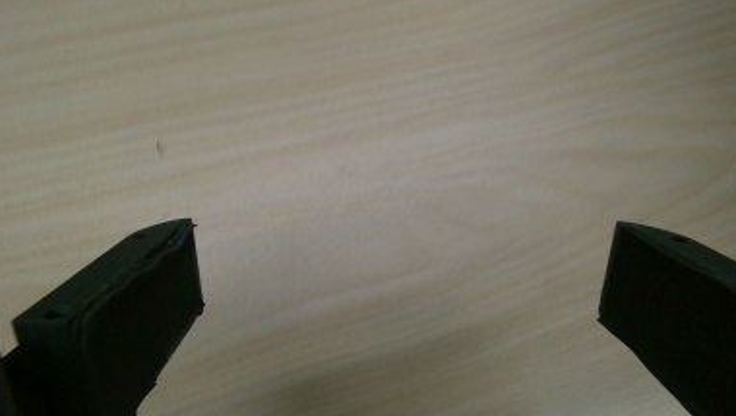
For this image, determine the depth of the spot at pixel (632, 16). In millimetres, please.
It's about 196 mm away.
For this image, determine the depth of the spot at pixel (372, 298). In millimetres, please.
It's about 141 mm away.
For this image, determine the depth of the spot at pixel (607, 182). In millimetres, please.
It's about 160 mm away.
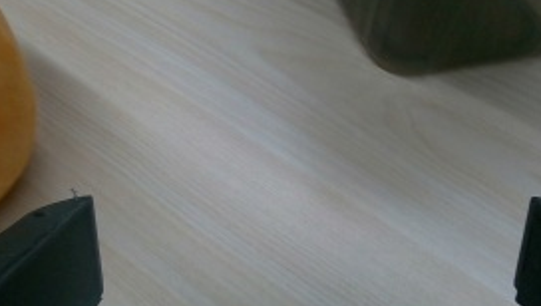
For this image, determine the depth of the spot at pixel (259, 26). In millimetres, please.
It's about 262 mm away.
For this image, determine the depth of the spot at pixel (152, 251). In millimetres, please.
It's about 181 mm away.
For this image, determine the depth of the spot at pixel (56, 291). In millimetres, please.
It's about 70 mm away.
